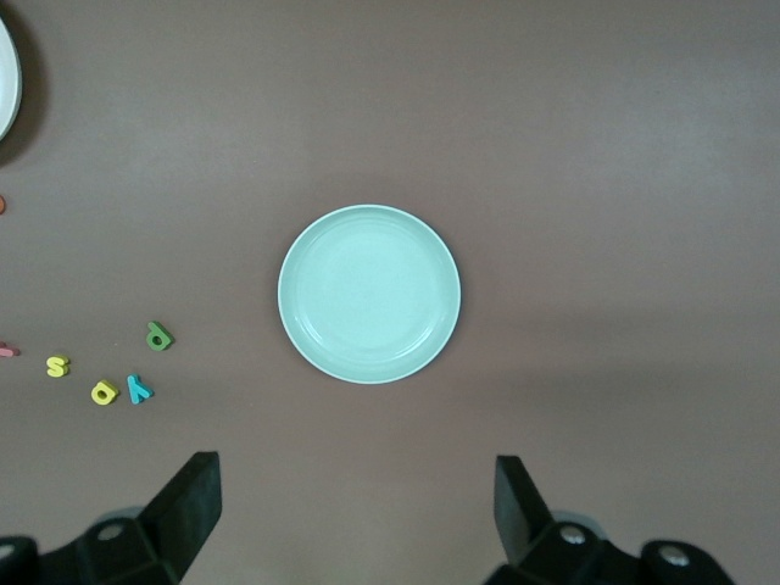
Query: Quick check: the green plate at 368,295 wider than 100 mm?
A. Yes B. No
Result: A.
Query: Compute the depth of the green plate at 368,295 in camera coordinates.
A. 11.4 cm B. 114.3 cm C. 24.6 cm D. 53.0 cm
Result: D.
